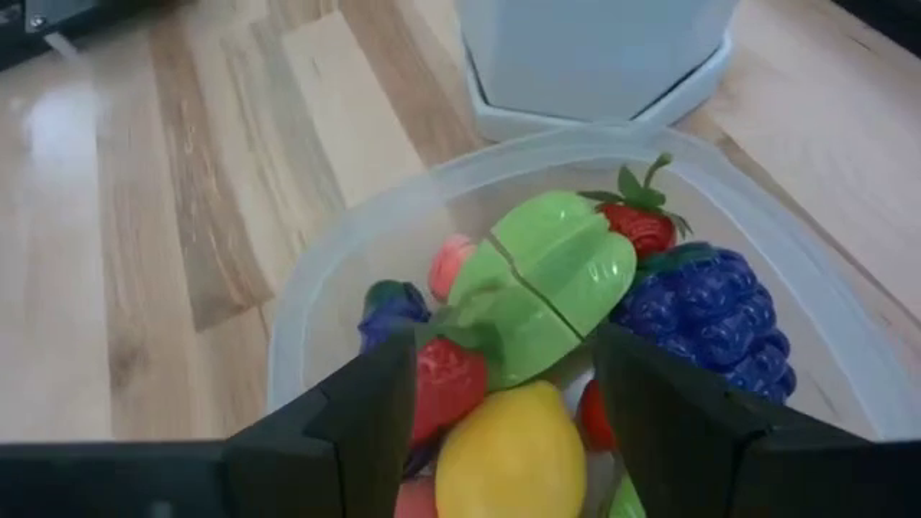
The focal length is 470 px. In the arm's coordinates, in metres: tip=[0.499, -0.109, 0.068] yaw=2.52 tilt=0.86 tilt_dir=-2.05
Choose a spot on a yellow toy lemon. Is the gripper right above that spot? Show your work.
Yellow toy lemon: pixel (510, 475)
Spot straight below the gripper: (516, 380)
Error right in the picture ≈ -0.003 m
Error up in the picture ≈ -0.027 m
Picture right, in the arm's axes = (cos(yaw), sin(yaw)) = (cos(2.52), sin(2.52)) = (-0.813, 0.582)
Picture up, in the arm's axes = (-sin(yaw), cos(yaw)) = (-0.582, -0.813)
Move = error right × picture right + error up × picture up = -0.003 × (-0.813, 0.582) + (-0.027) × (-0.582, -0.813) = (0.018, 0.020) m
Goal = tip + move = (0.499, -0.109) + (0.018, 0.020) = (0.517, -0.089) m
Length of the move = √(0.018² + 0.020²) = 0.027 m
Lined up (within 0.02 m)? 0.027 ≥ 0.02, so no
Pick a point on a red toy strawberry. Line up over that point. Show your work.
Red toy strawberry: pixel (635, 213)
Spot straight below the gripper: (516, 380)
Error right in the picture ≈ 0.044 m
Error up in the picture ≈ 0.057 m
Picture right, in the arm's axes = (cos(yaw), sin(yaw)) = (cos(2.52), sin(2.52)) = (-0.813, 0.582)
Picture up, in the arm's axes = (-sin(yaw), cos(yaw)) = (-0.582, -0.813)
Move = error right × picture right + error up × picture up = 0.044 × (-0.813, 0.582) + 0.057 × (-0.582, -0.813) = (-0.069, -0.021) m
Goal = tip + move = (0.499, -0.109) + (-0.069, -0.021) = (0.430, -0.130) m
Length of the move = √((-0.069)² + (-0.021)²) = 0.072 m
Lined up already (within 0.02 m)? 0.072 ≥ 0.02, so no
